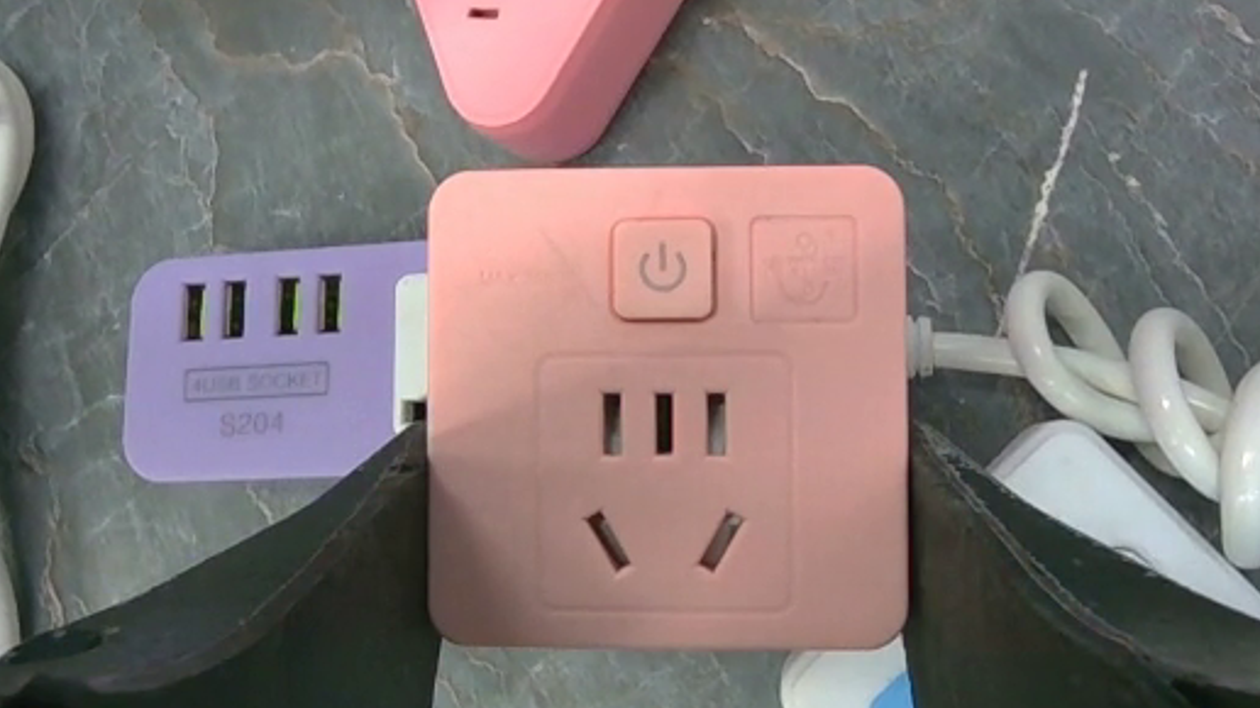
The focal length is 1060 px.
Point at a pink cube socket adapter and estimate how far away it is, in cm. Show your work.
Location: (670, 460)
Edge pixels: (667, 169), (667, 648)
Apparent span = 648 - 169 = 479 px
Real span ~ 5.8 cm
Distance from the camera = focal length * real span / apparent span = 1060 * 5.8 / 479 = 12.8 cm
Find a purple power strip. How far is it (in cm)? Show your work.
Location: (267, 394)
Edge pixels: (273, 253), (279, 480)
Apparent span = sqrt((279 - 273)**2 + (480 - 253)**2) = 227 px
Real span ~ 4.8 cm
Distance from the camera = focal length * real span / apparent span = 1060 * 4.8 / 227 = 22.4 cm
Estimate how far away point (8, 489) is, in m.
0.26
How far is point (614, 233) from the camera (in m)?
0.13
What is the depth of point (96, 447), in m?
0.26
